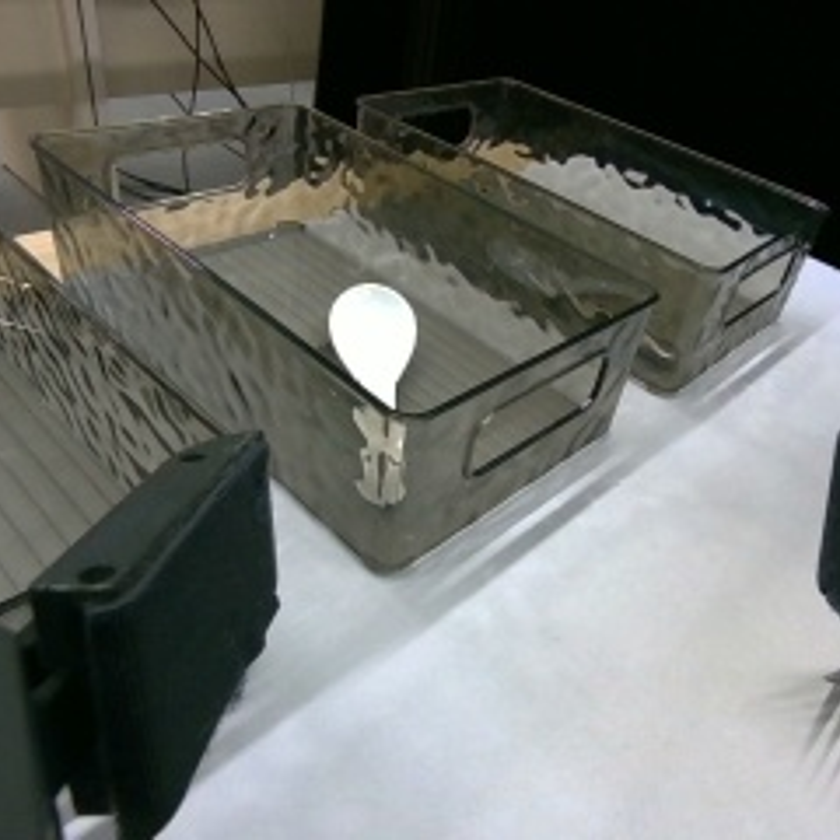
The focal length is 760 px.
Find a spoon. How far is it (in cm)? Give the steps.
Location: (372, 323)
Edge pixels: (334, 346), (414, 346)
Size in the image = 414 - 334 = 80 px
Real size ~ 3.8 cm
Distance = focal length * real size / size in the image = 760 * 3.8 / 80 = 36.1 cm
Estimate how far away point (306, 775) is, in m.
0.22
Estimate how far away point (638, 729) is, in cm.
24.6
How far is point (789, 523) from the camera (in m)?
0.34
